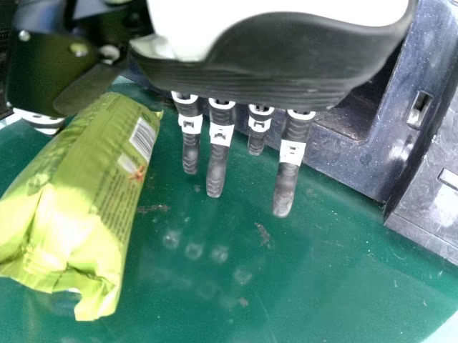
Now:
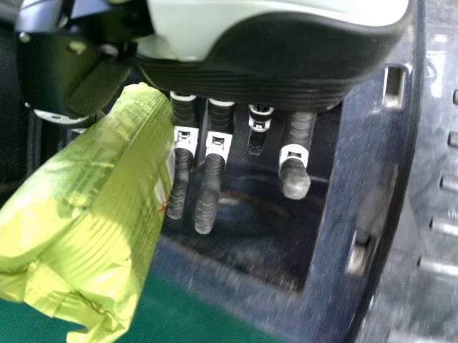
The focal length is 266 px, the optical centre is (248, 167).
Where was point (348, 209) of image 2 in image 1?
[416, 71]
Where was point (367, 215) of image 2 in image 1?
[430, 79]
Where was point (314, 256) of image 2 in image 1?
[381, 108]
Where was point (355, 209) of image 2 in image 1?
[421, 72]
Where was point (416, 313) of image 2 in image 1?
out of view
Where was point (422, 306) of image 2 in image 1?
out of view
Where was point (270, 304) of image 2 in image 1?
[333, 150]
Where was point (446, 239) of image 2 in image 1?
out of view
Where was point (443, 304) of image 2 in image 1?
out of view
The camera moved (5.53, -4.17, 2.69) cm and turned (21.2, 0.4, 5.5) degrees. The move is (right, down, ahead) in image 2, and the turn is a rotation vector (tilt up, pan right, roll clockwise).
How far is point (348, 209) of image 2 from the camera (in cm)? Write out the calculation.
Same point in image 1: (416, 71)
Lens distortion: too large to triangulate
Estimated depth ≈ 15.4 cm
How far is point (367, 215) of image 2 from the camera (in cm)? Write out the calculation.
Same point in image 1: (430, 79)
Lens distortion: too large to triangulate
Estimated depth ≈ 14.8 cm
